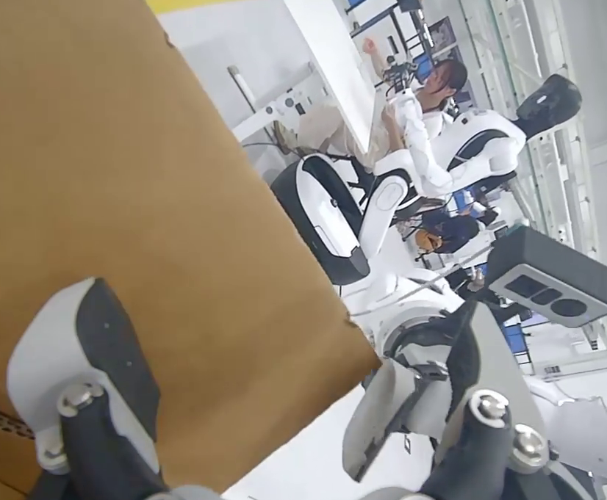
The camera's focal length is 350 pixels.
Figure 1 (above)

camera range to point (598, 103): 5.71 m
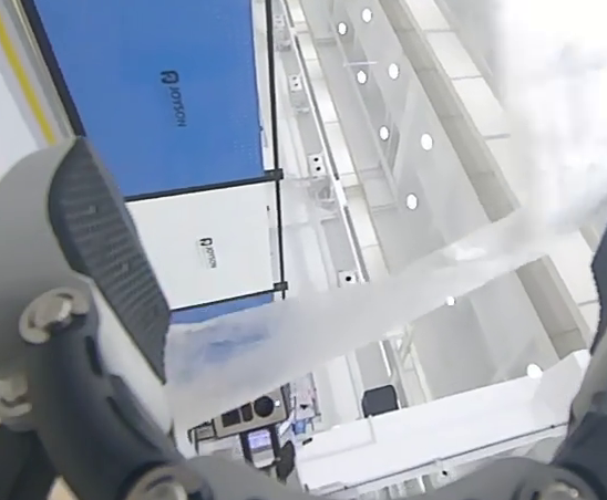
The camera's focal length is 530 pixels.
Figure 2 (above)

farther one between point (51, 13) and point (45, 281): Point (51, 13)
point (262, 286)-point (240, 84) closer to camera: Point (240, 84)
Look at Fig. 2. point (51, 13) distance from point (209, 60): 0.73 m
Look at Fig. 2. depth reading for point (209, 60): 2.63 m
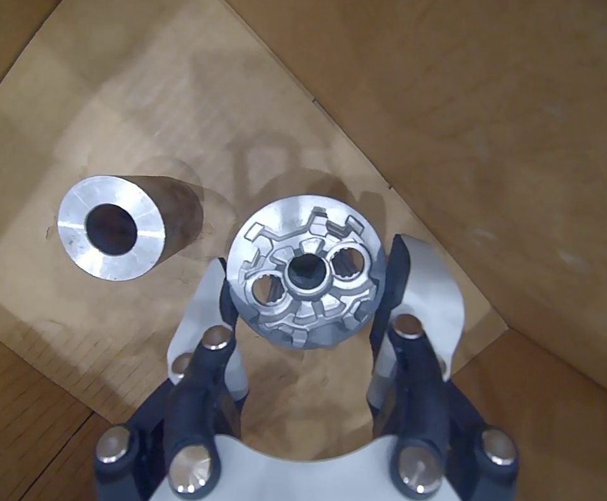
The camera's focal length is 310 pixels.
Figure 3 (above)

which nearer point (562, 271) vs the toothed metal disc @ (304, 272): Point (562, 271)
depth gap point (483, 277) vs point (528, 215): 0.08 m
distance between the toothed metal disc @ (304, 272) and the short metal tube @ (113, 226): 0.08 m
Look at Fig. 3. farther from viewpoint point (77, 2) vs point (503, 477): Point (77, 2)
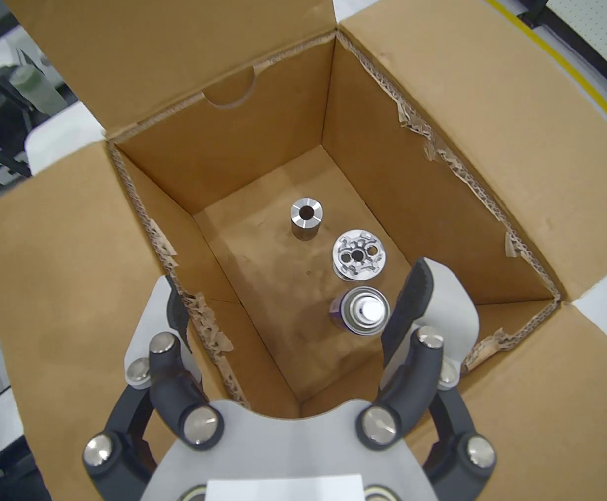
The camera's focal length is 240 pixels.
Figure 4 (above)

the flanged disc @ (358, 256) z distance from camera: 0.27 m
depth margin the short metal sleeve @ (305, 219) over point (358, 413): 0.24 m
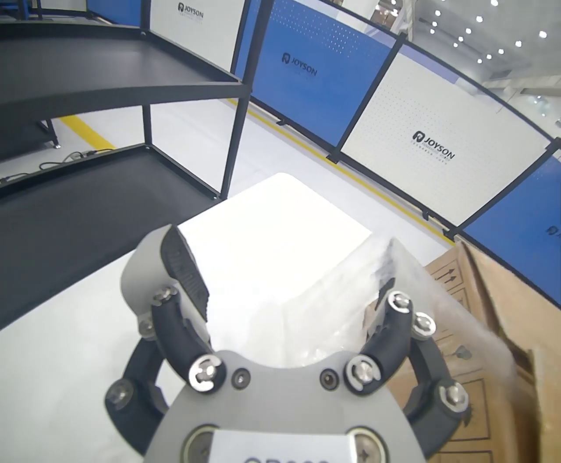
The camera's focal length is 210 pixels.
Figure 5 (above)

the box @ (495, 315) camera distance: 0.14 m
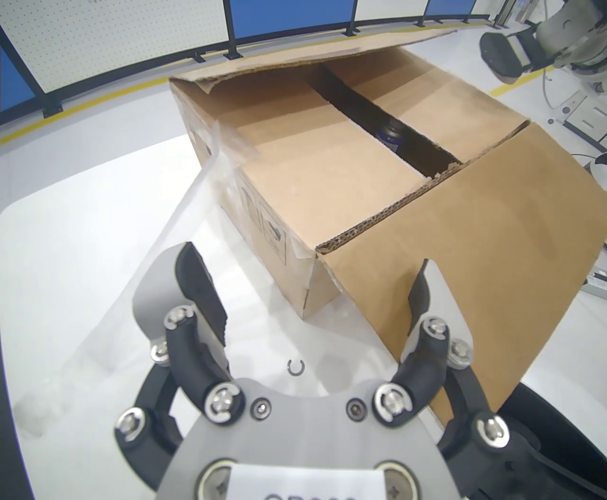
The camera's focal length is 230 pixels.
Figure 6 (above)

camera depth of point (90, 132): 1.38 m
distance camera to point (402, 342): 0.12 m
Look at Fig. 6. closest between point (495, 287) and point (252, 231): Point (495, 287)
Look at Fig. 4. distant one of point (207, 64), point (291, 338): Point (291, 338)
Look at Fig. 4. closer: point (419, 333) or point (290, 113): Point (419, 333)
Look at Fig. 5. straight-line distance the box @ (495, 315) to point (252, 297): 0.23 m
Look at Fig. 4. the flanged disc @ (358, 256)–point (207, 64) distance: 0.24 m
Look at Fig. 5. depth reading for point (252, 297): 0.26 m
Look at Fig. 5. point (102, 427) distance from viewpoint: 0.14 m
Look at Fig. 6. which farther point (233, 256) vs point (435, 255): Point (233, 256)
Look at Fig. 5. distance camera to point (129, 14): 2.23 m
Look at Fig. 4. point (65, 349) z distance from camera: 0.14 m
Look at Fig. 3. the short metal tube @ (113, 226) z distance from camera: 0.12 m
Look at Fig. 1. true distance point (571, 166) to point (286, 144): 5.94 m
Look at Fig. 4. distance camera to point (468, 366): 0.16 m
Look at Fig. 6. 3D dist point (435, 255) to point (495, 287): 0.04 m
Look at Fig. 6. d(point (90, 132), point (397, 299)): 2.10 m
